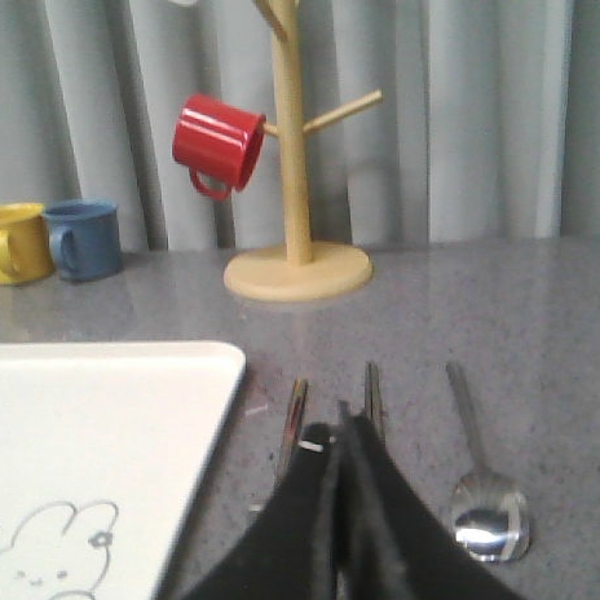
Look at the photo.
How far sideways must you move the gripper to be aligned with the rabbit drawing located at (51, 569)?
12.9 centimeters left.

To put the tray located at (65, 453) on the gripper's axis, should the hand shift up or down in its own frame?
Down.

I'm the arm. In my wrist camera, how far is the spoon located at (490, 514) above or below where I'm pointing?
13.5 centimeters down.

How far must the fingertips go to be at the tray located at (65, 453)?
30.4 centimeters.

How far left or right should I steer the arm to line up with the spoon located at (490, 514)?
7.3 centimeters right.

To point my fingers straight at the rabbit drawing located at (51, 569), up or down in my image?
Down.

